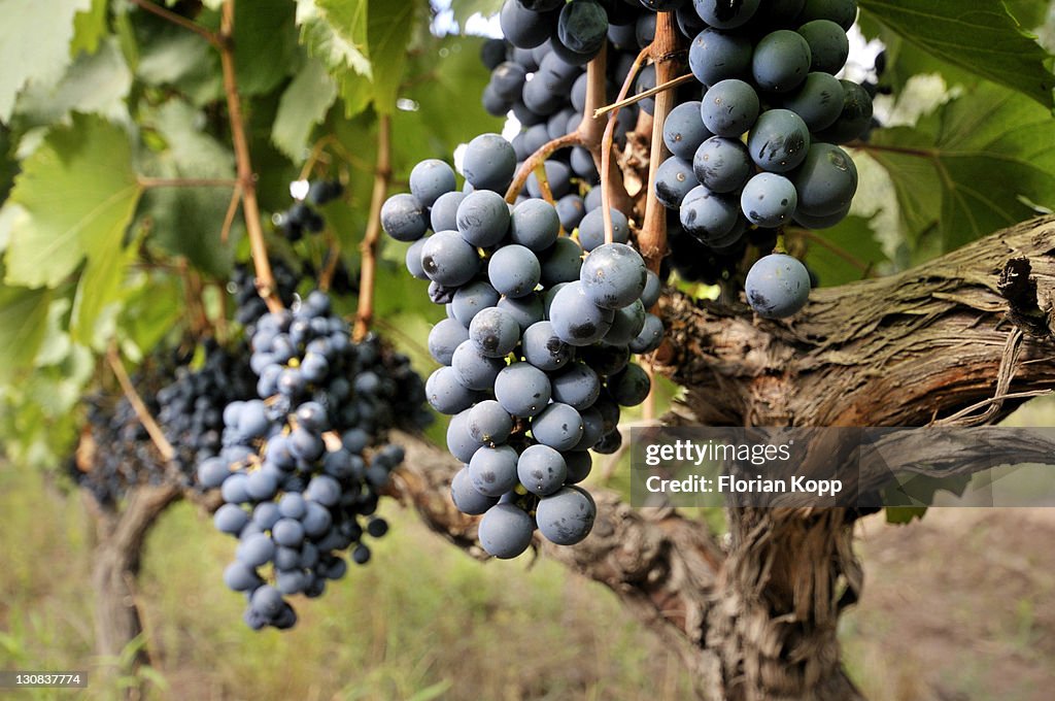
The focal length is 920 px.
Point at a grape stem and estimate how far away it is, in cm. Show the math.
Position in the image: (658, 146)
Endpoints: (652, 269), (667, 11)
Span in the image = √((667 − 652)² + (269 − 11)²) = 258 px
Physical span ≈ 7.6 cm
Distance = focal length × physical span / span in the image = 920 × 7.6 / 258 = 27.1 cm
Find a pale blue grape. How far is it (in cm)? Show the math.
Position in the image: (825, 180)
Endpoints: (815, 217), (836, 145)
Span in the image = √((836 − 815)² + (217 − 145)²) = 75 px
Physical span ≈ 2.0 cm
Distance = focal length × physical span / span in the image = 920 × 2.0 / 75 = 24.5 cm
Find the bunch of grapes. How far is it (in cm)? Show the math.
Position in the image: (523, 343)
Endpoints: (485, 134), (562, 542)
Span in the image = √((562 − 485)² + (542 − 134)²) = 415 px
Physical span ≈ 11.3 cm
Distance = focal length × physical span / span in the image = 920 × 11.3 / 415 = 25.1 cm
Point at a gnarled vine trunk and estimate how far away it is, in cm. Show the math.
Position in the image: (123, 569)
Endpoints: (112, 670), (137, 487)
Span in the image = √((137 − 112)² + (670 − 487)²) = 185 px
Physical span ≈ 18.4 cm
Distance = focal length × physical span / span in the image = 920 × 18.4 / 185 = 91.5 cm
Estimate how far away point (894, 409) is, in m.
0.32
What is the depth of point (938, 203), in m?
0.41
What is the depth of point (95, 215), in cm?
50.2
